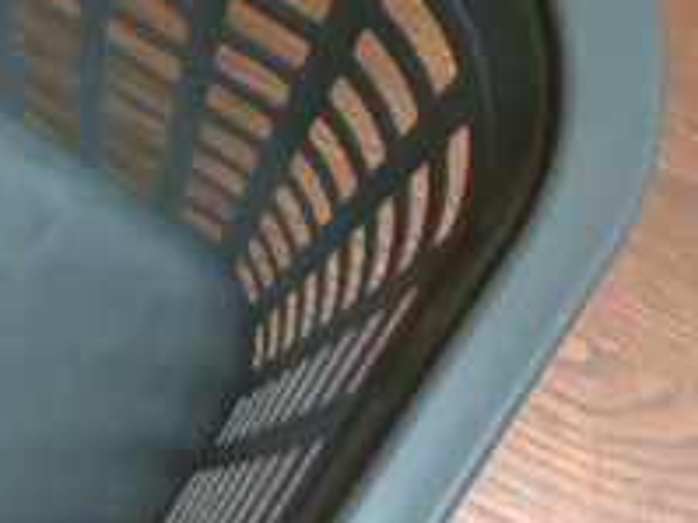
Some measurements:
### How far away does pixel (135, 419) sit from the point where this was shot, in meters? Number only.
0.417

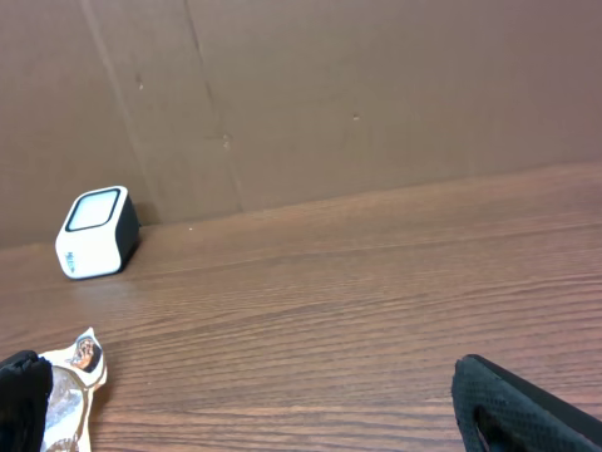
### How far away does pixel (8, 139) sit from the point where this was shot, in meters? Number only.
0.631

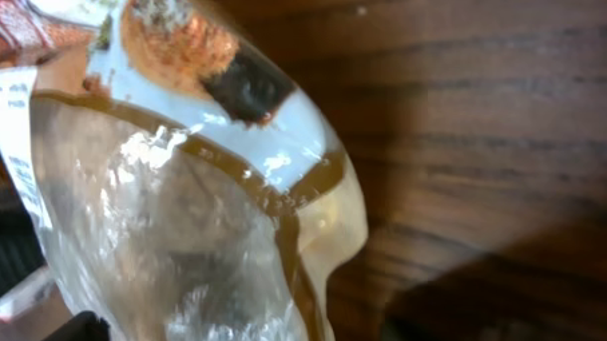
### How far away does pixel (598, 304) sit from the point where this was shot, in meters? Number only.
0.074

